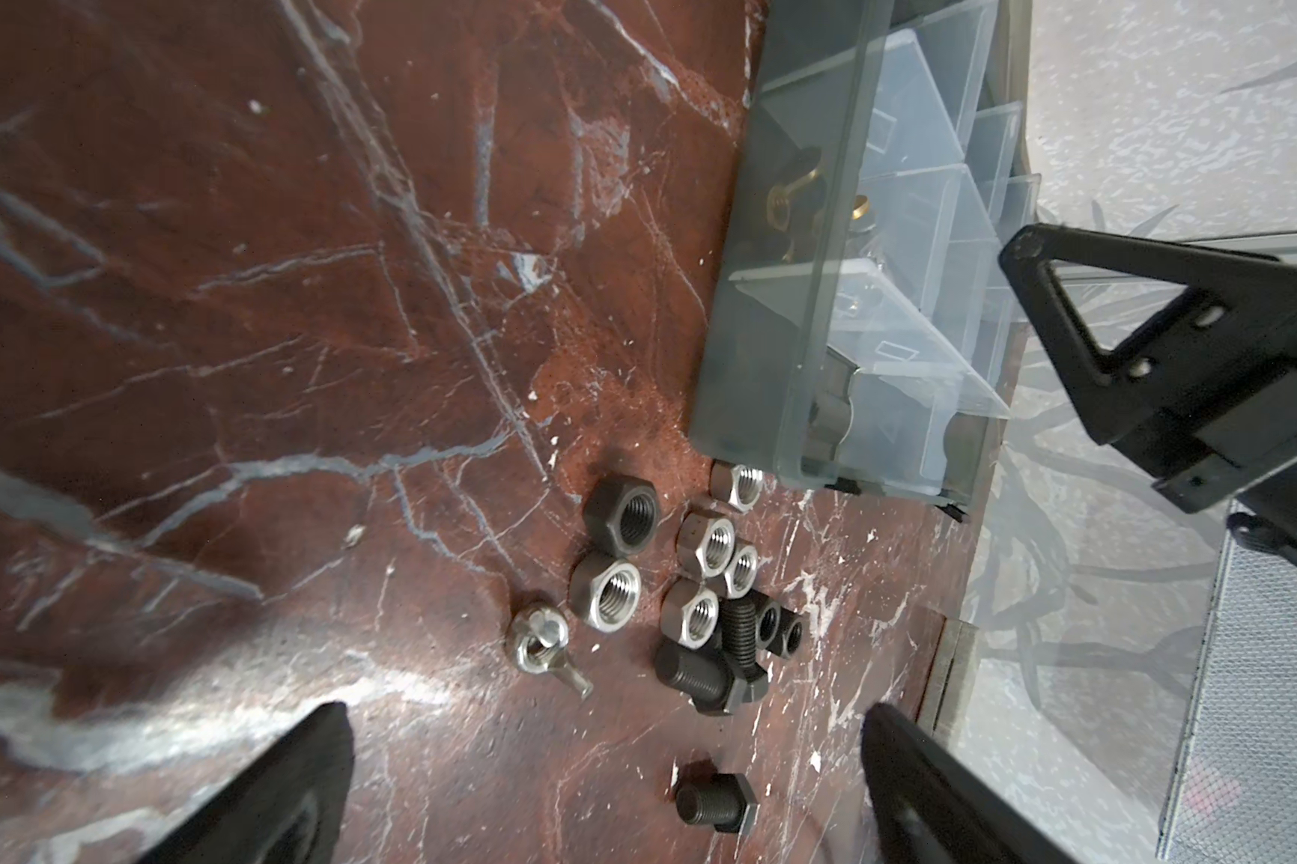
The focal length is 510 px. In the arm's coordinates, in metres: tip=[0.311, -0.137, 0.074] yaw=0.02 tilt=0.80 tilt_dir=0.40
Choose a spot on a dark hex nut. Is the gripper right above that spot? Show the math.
Dark hex nut: at (621, 510)
Where the gripper would land: (444, 608)
Error right in the picture ~ 0.055 m
Error up in the picture ~ 0.018 m
Picture right, in the arm's axes = (cos(yaw), sin(yaw)) = (cos(0.02), sin(0.02)) = (1.000, 0.020)
Picture up, in the arm's axes = (-sin(yaw), cos(yaw)) = (-0.020, 1.000)
Move = error right * picture right + error up * picture up = 0.055 * (1.000, 0.020) + 0.018 * (-0.020, 1.000) = (0.055, 0.019) m
Target = tip + move = (0.311, -0.137) + (0.055, 0.019) = (0.366, -0.118) m
Length of the move = sqrt(0.055**2 + 0.019**2) = 0.058 m
Lined up (within 0.02 m)? 0.058 >= 0.02, so no
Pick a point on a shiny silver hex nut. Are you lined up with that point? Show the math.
Shiny silver hex nut: at (706, 531)
Where the gripper would land: (444, 608)
Error right in the picture ~ 0.105 m
Error up in the picture ~ -0.003 m
Picture right, in the arm's axes = (cos(yaw), sin(yaw)) = (cos(0.02), sin(0.02)) = (1.000, 0.020)
Picture up, in the arm's axes = (-sin(yaw), cos(yaw)) = (-0.020, 1.000)
Move = error right * picture right + error up * picture up = 0.105 * (1.000, 0.020) + (-0.003) * (-0.020, 1.000) = (0.105, -0.001) m
Target = tip + move = (0.311, -0.137) + (0.105, -0.001) = (0.416, -0.138) m
Length of the move = sqrt(0.105**2 + (-0.001)**2) = 0.105 m
Lined up (within 0.02 m)? 0.105 >= 0.02, so no
